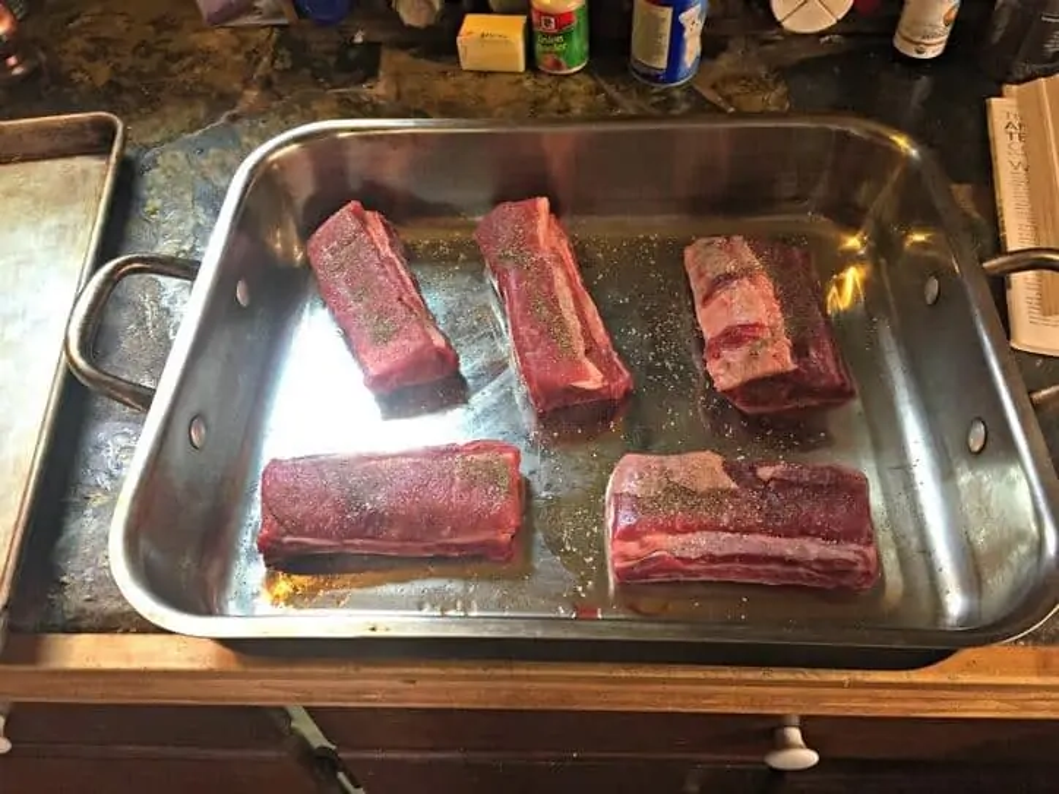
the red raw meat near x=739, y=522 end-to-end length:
0.139 metres.
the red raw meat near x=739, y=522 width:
0.061 metres.
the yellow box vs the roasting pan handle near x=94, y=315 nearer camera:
The roasting pan handle.
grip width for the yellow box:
0.041 metres.
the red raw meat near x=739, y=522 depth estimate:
0.816 metres.
